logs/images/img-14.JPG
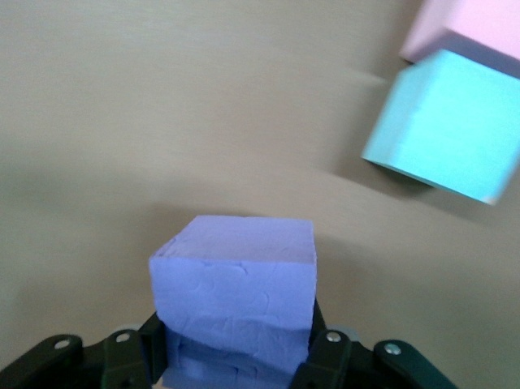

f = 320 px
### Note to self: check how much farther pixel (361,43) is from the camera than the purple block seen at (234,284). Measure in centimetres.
9.4 cm

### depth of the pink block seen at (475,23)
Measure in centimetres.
14.7 cm

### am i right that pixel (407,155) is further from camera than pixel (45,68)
no

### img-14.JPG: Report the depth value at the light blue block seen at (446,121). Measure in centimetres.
15.8 cm

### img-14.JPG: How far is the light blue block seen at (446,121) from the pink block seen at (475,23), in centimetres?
4.6 cm

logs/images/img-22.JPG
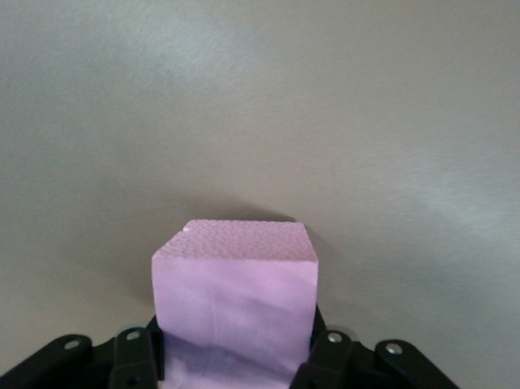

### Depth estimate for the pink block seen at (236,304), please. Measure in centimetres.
11.5 cm

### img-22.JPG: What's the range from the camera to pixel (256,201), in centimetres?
16.7 cm

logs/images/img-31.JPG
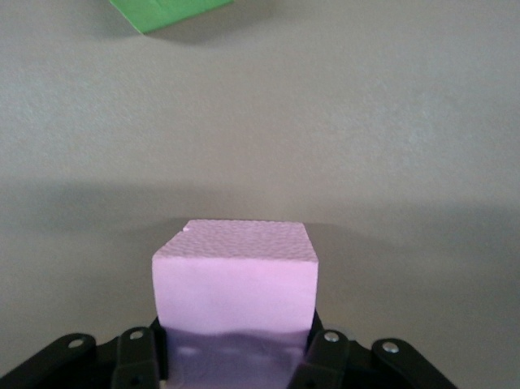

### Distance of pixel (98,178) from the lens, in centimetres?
19.2 cm

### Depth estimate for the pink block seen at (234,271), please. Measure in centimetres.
11.5 cm

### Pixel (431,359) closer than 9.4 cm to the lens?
no

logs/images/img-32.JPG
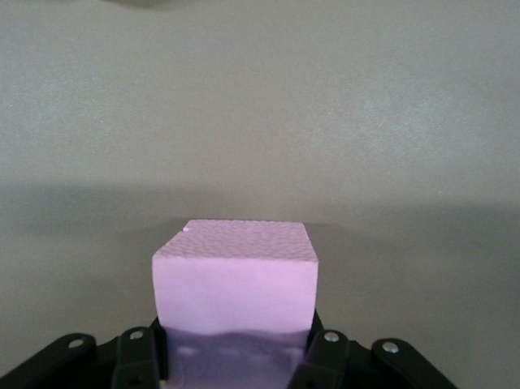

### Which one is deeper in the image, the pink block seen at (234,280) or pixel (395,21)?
pixel (395,21)

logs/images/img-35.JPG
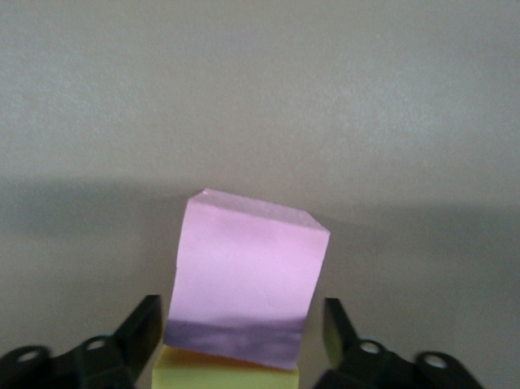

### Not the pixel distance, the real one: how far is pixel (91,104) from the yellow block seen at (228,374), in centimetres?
15.5 cm

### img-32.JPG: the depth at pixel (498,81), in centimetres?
18.9 cm

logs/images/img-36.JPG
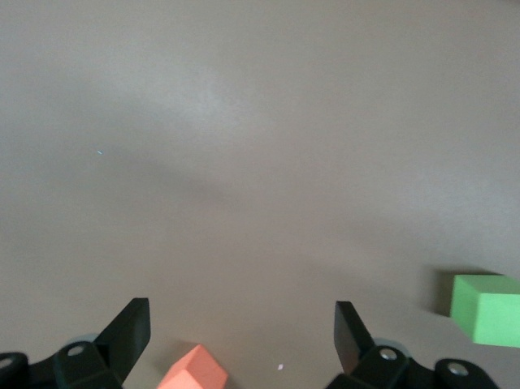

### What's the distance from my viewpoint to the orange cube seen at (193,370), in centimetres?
41.6 cm

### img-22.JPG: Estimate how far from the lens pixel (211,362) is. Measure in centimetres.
12.1 cm

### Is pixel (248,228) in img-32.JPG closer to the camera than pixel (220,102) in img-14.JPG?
yes

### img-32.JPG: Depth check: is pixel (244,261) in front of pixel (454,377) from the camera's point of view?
yes

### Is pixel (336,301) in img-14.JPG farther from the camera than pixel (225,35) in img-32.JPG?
yes

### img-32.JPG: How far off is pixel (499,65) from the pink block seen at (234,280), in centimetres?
20.1 cm

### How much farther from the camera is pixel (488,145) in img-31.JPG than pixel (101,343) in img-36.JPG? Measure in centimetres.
7.5 cm

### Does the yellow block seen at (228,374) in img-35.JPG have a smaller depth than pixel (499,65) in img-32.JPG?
yes

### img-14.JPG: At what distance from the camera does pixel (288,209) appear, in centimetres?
22.7 cm

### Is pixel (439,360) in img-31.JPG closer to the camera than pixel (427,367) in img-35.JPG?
no

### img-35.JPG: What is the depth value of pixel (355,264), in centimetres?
18.8 cm

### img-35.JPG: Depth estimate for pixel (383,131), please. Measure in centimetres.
18.1 cm

